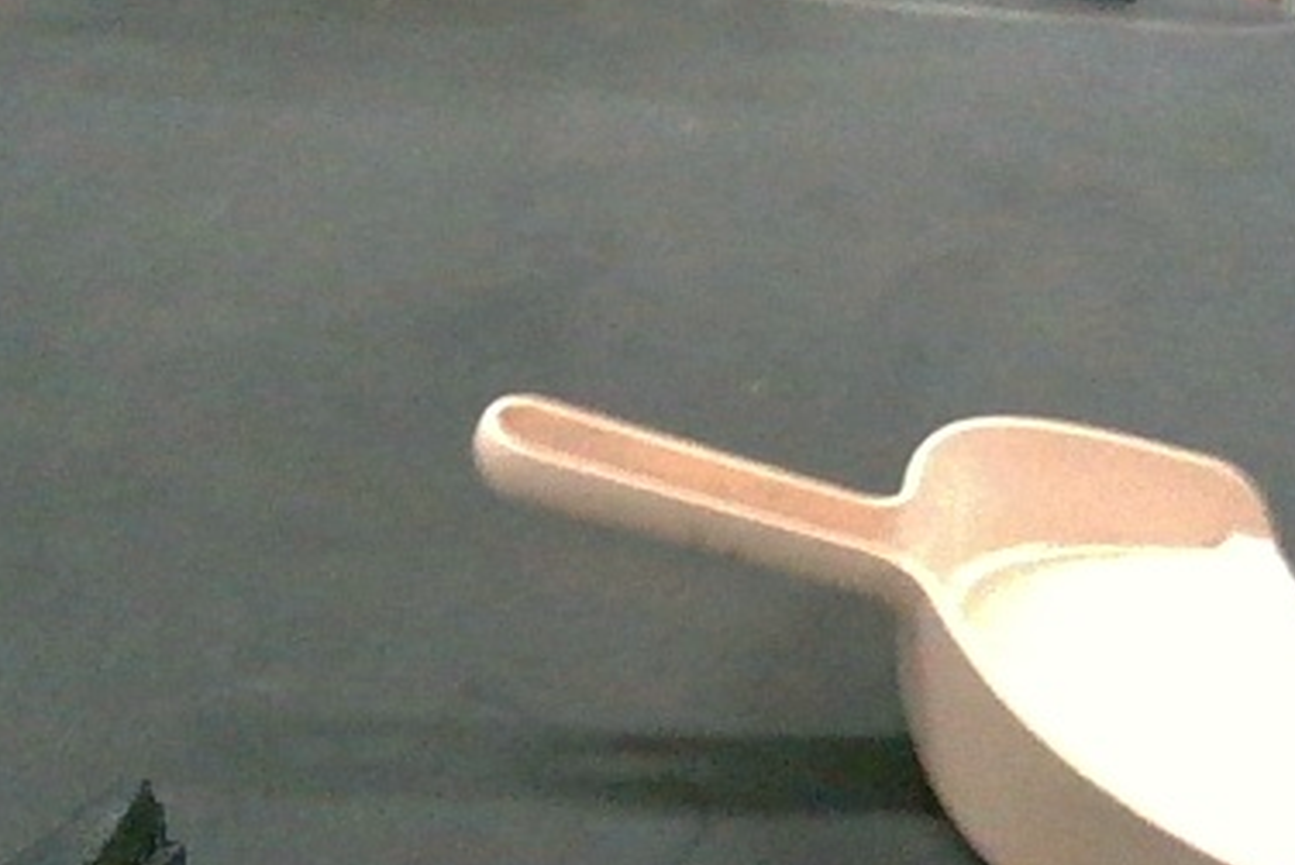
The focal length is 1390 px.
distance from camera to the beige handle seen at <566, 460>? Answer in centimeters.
About 37.5 centimeters from the camera.
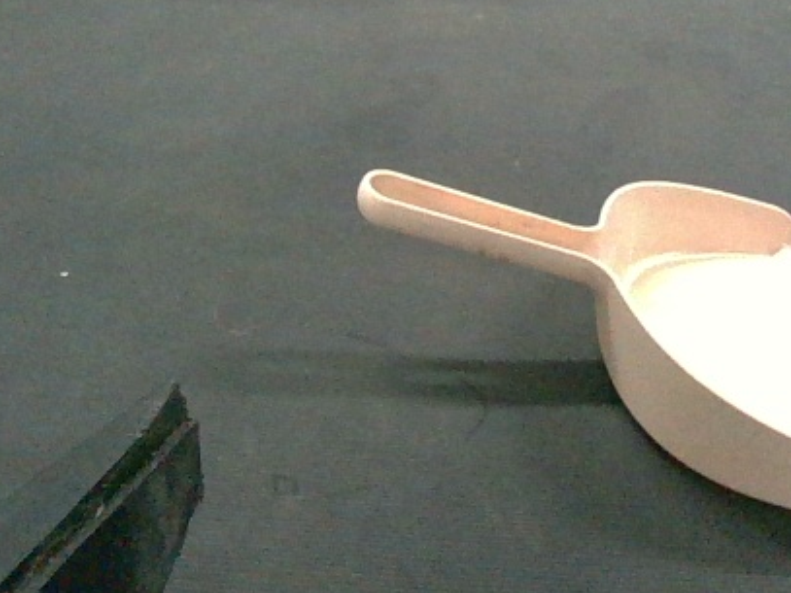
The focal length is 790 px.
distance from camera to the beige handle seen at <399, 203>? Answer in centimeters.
About 36.7 centimeters from the camera.
